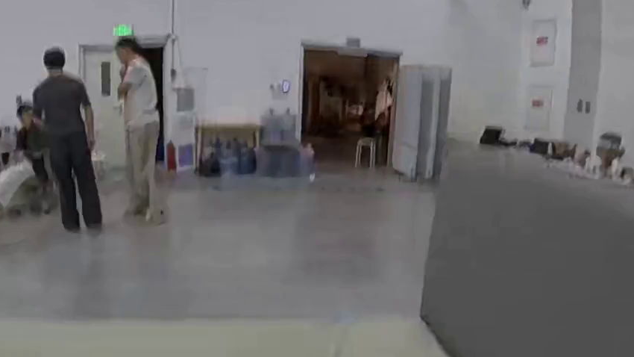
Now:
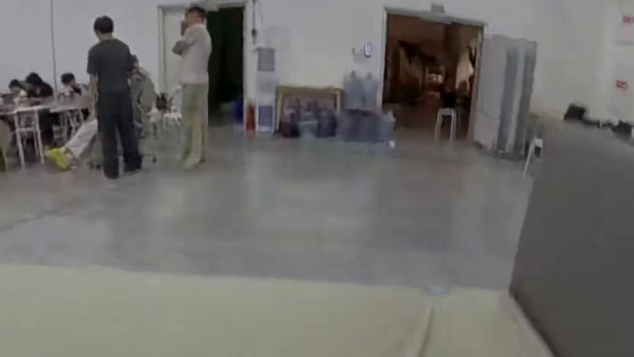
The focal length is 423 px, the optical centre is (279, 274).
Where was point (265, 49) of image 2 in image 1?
[184, 89]
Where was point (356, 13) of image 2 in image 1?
[272, 50]
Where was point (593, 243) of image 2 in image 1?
[495, 260]
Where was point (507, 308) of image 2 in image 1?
[419, 332]
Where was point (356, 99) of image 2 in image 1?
[274, 135]
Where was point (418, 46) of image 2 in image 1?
[338, 79]
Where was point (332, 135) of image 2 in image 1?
[252, 171]
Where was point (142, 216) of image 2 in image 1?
[63, 261]
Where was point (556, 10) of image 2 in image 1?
[471, 36]
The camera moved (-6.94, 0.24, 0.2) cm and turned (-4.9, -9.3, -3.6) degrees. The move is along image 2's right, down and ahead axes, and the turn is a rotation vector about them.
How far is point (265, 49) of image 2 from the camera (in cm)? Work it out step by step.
Match in image 1: (184, 89)
Lens distortion: too large to triangulate
Depth ≈ 580.6 cm
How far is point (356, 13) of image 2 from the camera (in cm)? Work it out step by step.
Match in image 1: (272, 50)
Lens distortion: too large to triangulate
Depth ≈ 559.4 cm
